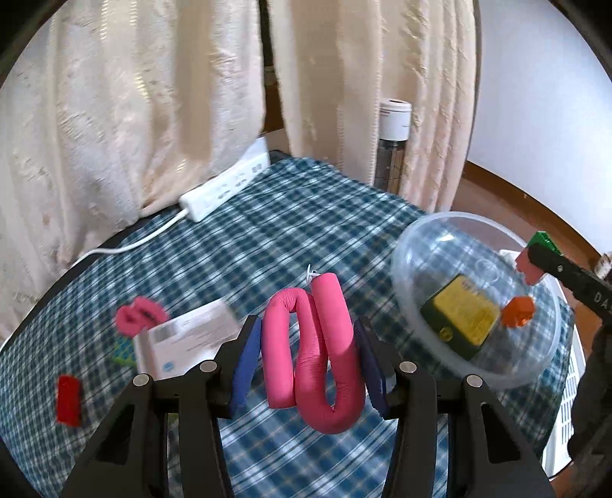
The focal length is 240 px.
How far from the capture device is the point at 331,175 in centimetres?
40.8

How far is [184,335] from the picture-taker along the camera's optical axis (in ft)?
0.587

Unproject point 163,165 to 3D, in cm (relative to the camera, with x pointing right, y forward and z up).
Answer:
(-25.9, 34.6, 17.1)

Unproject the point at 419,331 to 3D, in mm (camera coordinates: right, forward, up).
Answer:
(89, 166, -57)

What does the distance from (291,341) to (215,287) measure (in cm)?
11.2

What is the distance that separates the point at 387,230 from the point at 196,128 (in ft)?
1.081

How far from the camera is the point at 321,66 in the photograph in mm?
370

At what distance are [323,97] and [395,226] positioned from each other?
0.345m

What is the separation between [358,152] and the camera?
491 millimetres

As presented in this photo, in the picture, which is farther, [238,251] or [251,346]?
[238,251]

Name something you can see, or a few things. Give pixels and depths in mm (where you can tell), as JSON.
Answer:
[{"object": "yellow box", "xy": [465, 318], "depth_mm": 161}, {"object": "bench", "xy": [268, 238], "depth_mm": 301}, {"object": "upright folded pink foam roller", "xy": [318, 345], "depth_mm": 102}, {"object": "orange brick", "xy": [518, 311]}, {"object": "clear bowl", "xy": [428, 245]}]

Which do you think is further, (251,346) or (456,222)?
(456,222)

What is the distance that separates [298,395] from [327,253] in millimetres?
195

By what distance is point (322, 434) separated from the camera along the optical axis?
14.5 cm

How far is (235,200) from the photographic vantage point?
373 millimetres

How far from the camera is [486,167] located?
1.733m

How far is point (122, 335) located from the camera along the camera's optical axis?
0.660 ft

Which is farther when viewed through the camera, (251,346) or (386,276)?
(386,276)
